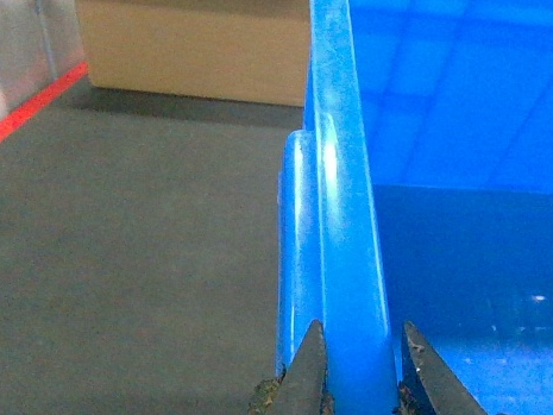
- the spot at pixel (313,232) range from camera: 11.9 cm
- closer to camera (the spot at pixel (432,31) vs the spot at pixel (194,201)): the spot at pixel (432,31)
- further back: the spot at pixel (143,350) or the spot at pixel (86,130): the spot at pixel (86,130)
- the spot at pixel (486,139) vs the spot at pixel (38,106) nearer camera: the spot at pixel (486,139)
